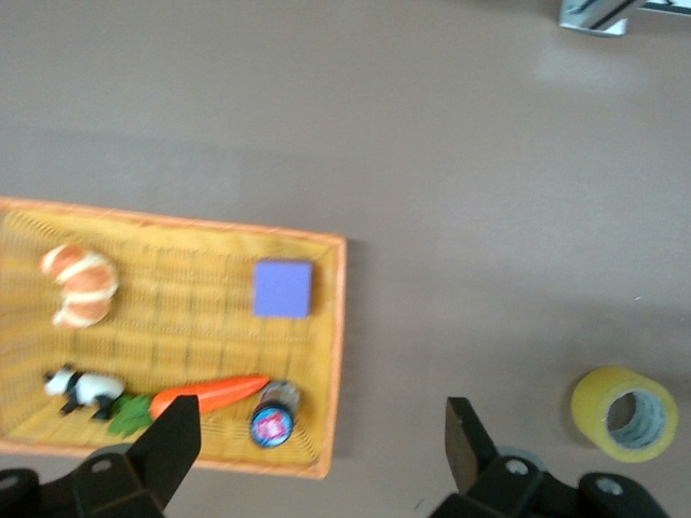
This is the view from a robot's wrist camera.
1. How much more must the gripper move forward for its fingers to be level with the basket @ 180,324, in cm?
Approx. 36.0 centimeters.
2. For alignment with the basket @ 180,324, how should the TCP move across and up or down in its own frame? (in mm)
203 millimeters to the left, 46 millimeters down.
